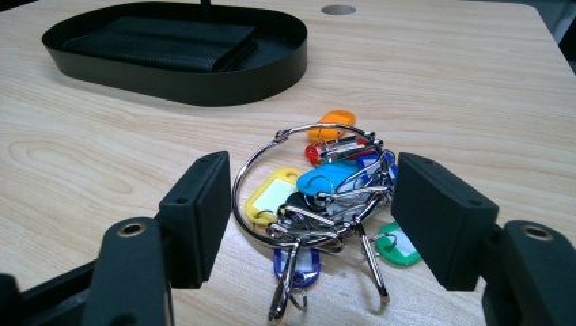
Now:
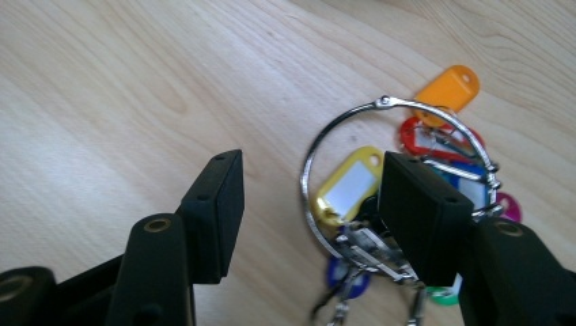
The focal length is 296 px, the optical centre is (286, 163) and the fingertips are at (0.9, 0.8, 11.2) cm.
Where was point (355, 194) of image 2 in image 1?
[280, 198]
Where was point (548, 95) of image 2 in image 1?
[410, 108]
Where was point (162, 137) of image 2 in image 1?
[112, 212]
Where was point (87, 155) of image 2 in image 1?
[44, 242]
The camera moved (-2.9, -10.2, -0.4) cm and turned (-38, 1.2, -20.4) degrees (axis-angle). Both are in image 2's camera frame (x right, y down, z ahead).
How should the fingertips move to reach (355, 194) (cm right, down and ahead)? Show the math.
Same point in image 1: (280, 198)
Lens distortion: small
Corrected for the turn = (280, 198) rotated by (38, -1.2, 20.4) degrees = (298, -18)
Shift in y = -18 - 194 = -212 px
Pixels from centre = -18 - 163 = -181 px
Depth = (focal length * move down - pixels from centre * move ahead) / shift = (296 * (-10.2) - (-181) * (-0.4)) / (-212) = (-3019.2 - 72.4) / (-212) = -3091.6 / (-212) = 14.6 cm
Right of the camera = (x - centre x) * depth / focal length = (355 - 286) * 14.6 / 296 = 3.4 cm
Down from the camera = (y - centre y) * depth / focal length = (194 - 163) * 14.6 / 296 = 1.5 cm
From the fingertips = (right, down, depth) - fingertips = (3.4, 1.5, 14.6) - (0.9, 0.8, 11.2) = (2.5, 0.7, 3.4) cm
Would the fingertips close on that exact spot? no
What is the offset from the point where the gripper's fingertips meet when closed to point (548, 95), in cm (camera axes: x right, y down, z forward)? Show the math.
Same point in image 1: (410, 108)
Lens distortion: small
Corrected for the turn = (410, 108) rotated by (38, -1.2, 20.4) degrees = (507, -83)
Shift in y = -83 - 95 = -178 px
Pixels from centre = -83 - 163 = -246 px
Depth = (focal length * move down - pixels from centre * move ahead) / shift = (296 * (-10.2) - (-246) * (-0.4)) / (-178) = (-3019.2 - 98.4) / (-178) = -3117.6 / (-178) = 17.5 cm
Right of the camera = (x - centre x) * depth / focal length = (548 - 286) * 17.5 / 296 = 15.5 cm
Down from the camera = (y - centre y) * depth / focal length = (95 - 163) * 17.5 / 296 = -4.0 cm
From the fingertips = (right, down, depth) - fingertips = (15.5, -4.0, 17.5) - (0.9, 0.8, 11.2) = (14.6, -4.8, 6.3) cm
Would the fingertips close on that exact spot? no
